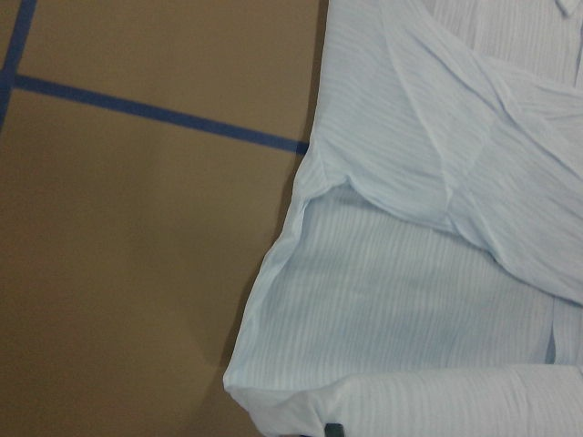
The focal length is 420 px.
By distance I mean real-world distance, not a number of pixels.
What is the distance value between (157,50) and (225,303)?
0.19 meters

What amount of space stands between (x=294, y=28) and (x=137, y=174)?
0.547 feet

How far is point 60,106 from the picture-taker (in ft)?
0.95

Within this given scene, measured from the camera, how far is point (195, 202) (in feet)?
1.00

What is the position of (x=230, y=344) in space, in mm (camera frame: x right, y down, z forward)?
(-44, 87, 299)

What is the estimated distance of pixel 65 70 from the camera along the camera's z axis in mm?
293

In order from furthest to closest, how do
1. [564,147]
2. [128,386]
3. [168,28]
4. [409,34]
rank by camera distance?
[564,147], [409,34], [168,28], [128,386]

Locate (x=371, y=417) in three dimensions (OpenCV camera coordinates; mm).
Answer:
(35, 87, 188)

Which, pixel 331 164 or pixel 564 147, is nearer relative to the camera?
pixel 331 164

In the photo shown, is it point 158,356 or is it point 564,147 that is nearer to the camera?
point 158,356

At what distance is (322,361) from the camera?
0.31 metres

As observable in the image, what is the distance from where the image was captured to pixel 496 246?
35.3 centimetres

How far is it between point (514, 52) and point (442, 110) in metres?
0.10

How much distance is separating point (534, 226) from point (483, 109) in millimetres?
109

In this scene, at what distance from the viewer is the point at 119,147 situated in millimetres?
296

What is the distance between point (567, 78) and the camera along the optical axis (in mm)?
389

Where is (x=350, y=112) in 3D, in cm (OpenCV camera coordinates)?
(4.6, -8.7, 33.8)

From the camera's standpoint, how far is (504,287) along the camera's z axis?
1.154 feet

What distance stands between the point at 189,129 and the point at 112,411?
199 mm

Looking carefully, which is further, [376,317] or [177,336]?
[376,317]

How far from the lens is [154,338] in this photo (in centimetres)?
28.9

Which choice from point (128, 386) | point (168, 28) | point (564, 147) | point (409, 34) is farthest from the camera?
point (564, 147)

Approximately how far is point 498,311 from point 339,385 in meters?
0.22
